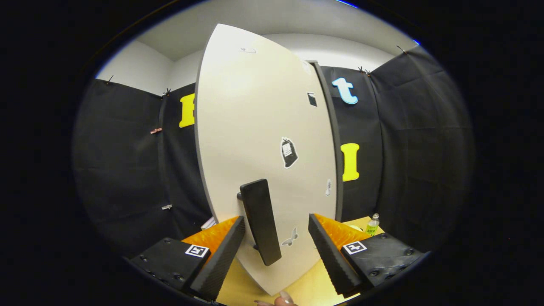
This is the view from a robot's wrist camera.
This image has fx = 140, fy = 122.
What's the depth to pixel 364,170? Use a full sentence.
Answer: The camera is separated from pixel 364,170 by 35.3 inches.
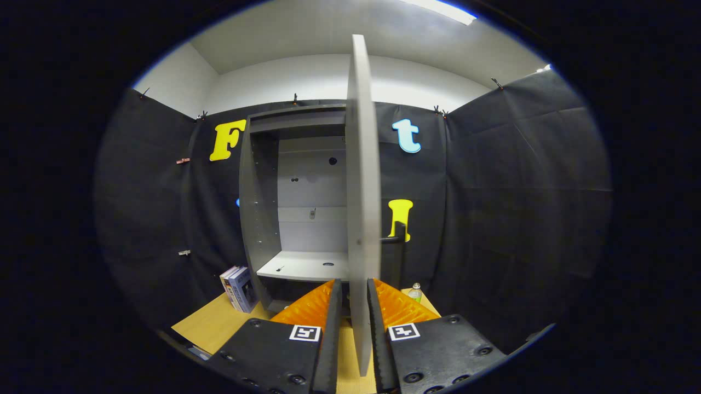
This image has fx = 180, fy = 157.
What's the depth to the open shoe cabinet at 263,219? Use a full sentence.
Answer: The camera is separated from the open shoe cabinet at 263,219 by 23.9 inches.
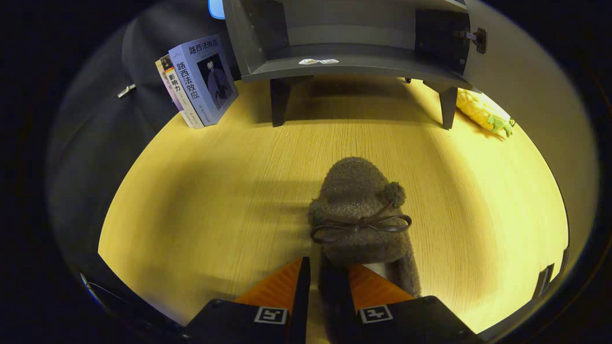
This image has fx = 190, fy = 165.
What's the depth to the light wooden tabletop at 209,197? Use a full sentence.
Answer: The camera is separated from the light wooden tabletop at 209,197 by 9.9 inches.
